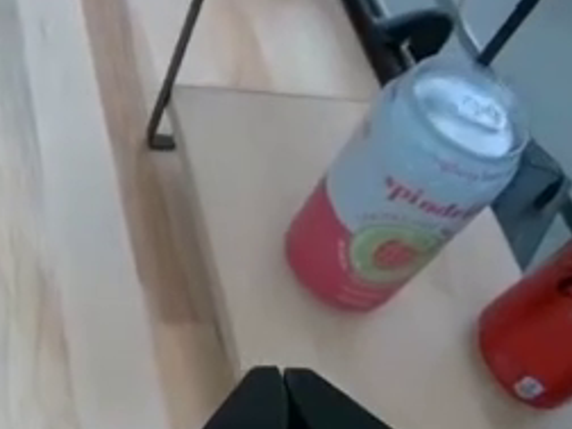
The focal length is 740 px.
Input: In terms of depth, which comes first from the camera: the surface at (468, 409) or the surface at (78, 48)?
Output: The surface at (468, 409)
Input: need distance the surface at (221, 39) to the surface at (348, 334)
Answer in cm.
Output: Around 27.1 cm
Input: Is the surface at (221, 39) further back in the scene than the surface at (348, 334)? Answer yes or no.
Output: Yes
Input: From the camera, how far is the surface at (518, 334)? Answer in cm.
Output: Around 37.5 cm
Input: Quick one: depth of the surface at (439, 400)? Answer in cm.
Output: Around 36.8 cm
Input: Could you estimate how far the surface at (28, 173) is from the camera? Answer in cm.
Output: Around 41.0 cm
